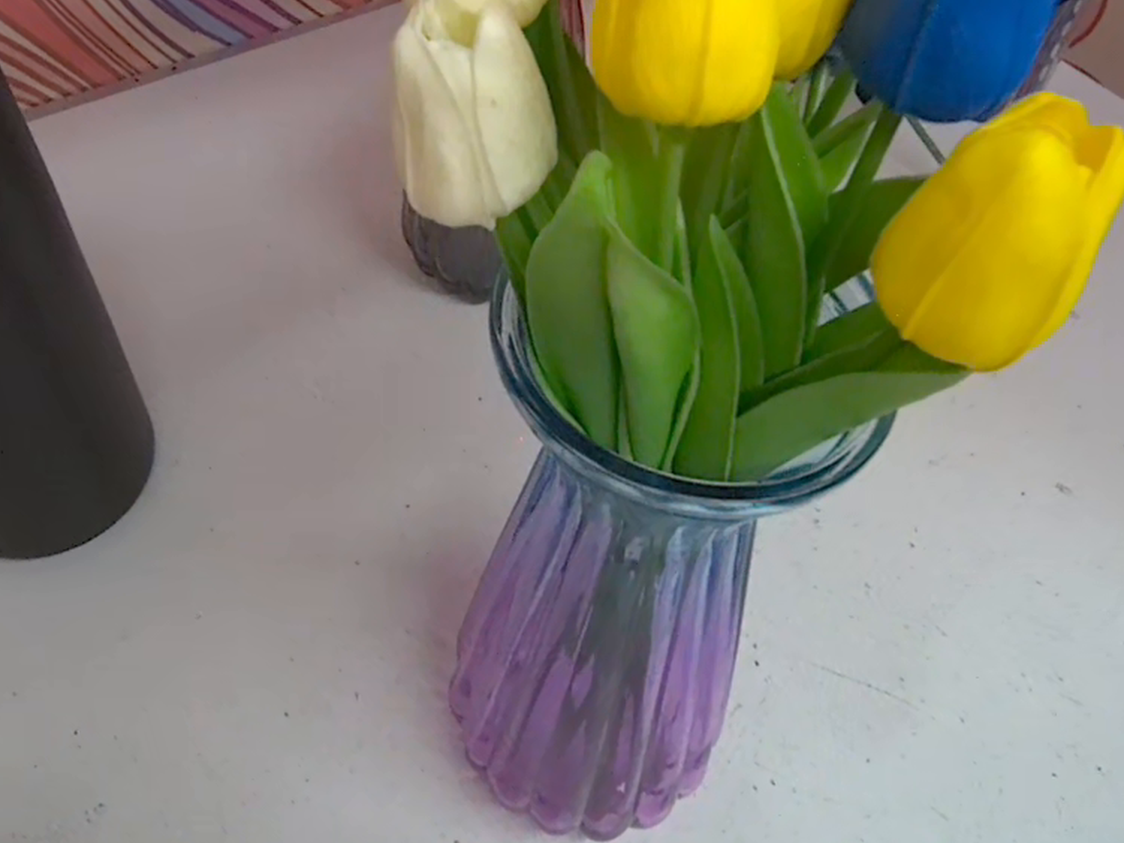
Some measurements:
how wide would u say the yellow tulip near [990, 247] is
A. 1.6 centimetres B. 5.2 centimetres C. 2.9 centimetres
C
